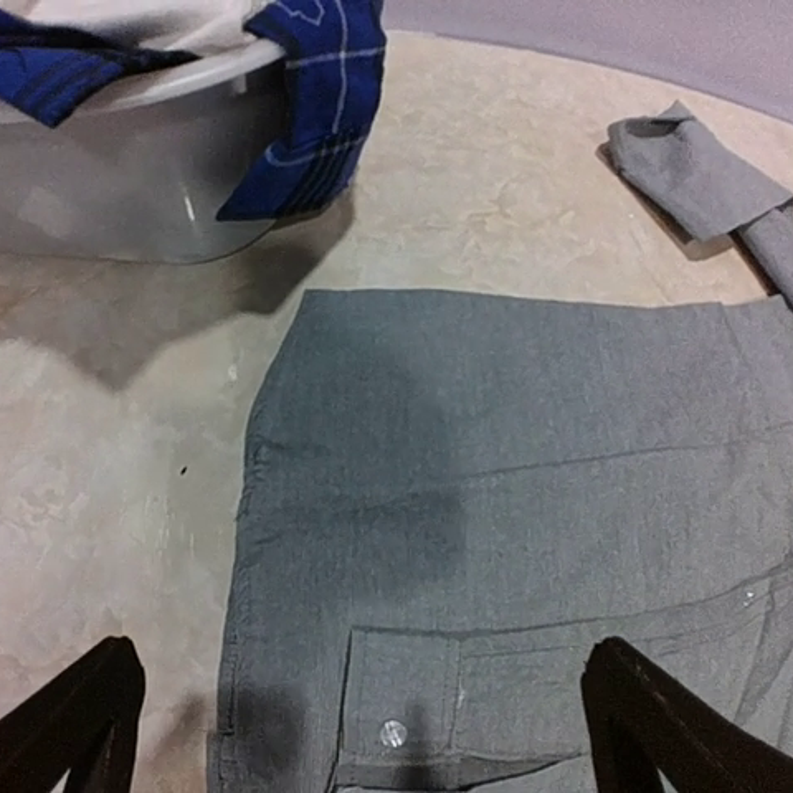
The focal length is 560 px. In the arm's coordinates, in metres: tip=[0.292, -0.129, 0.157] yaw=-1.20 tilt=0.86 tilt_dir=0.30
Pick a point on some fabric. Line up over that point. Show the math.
Fabric: pixel (37, 66)
Spot straight below the gripper: (334, 649)
Offset right in the picture ~ -0.105 m
Offset up in the picture ~ 0.159 m
Picture right, in the arm's axes = (cos(yaw), sin(yaw)) = (cos(-1.20), sin(-1.20)) = (0.362, -0.932)
Picture up, in the arm's axes = (-sin(yaw), cos(yaw)) = (0.932, 0.362)
Move = offset right * picture right + offset up * picture up = -0.105 * (0.362, -0.932) + 0.159 * (0.932, 0.362) = (0.110, 0.155) m
Target = tip + move = (0.292, -0.129) + (0.110, 0.155) = (0.402, 0.026) m
Distance to move = sqrt(0.110**2 + 0.155**2) = 0.190 m
Lined up already (within 0.02 m)? 0.190 >= 0.02, so no
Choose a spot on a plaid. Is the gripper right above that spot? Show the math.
Plaid: pixel (334, 40)
Spot straight below the gripper: (334, 649)
Offset right in the picture ~ -0.010 m
Offset up in the picture ~ 0.219 m
Picture right, in the arm's axes = (cos(yaw), sin(yaw)) = (cos(-1.20), sin(-1.20)) = (0.362, -0.932)
Picture up, in the arm's axes = (-sin(yaw), cos(yaw)) = (0.932, 0.362)
Move = offset right * picture right + offset up * picture up = -0.010 * (0.362, -0.932) + 0.219 * (0.932, 0.362) = (0.200, 0.089) m
Target = tip + move = (0.292, -0.129) + (0.200, 0.089) = (0.492, -0.040) m
Distance to move = sqrt(0.200**2 + 0.089**2) = 0.219 m
Lined up (within 0.02 m)? 0.219 >= 0.02, so no
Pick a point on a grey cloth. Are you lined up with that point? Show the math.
Grey cloth: pixel (494, 483)
Spot straight below the gripper: (334, 649)
Offset right in the picture ~ 0.076 m
Offset up in the picture ~ 0.077 m
Picture right, in the arm's axes = (cos(yaw), sin(yaw)) = (cos(-1.20), sin(-1.20)) = (0.362, -0.932)
Picture up, in the arm's axes = (-sin(yaw), cos(yaw)) = (0.932, 0.362)
Move = offset right * picture right + offset up * picture up = 0.076 * (0.362, -0.932) + 0.077 * (0.932, 0.362) = (0.099, -0.043) m
Target = tip + move = (0.292, -0.129) + (0.099, -0.043) = (0.391, -0.172) m
Distance to move = sqrt(0.099**2 + (-0.043)**2) = 0.108 m
Lined up (within 0.02 m)? 0.108 >= 0.02, so no
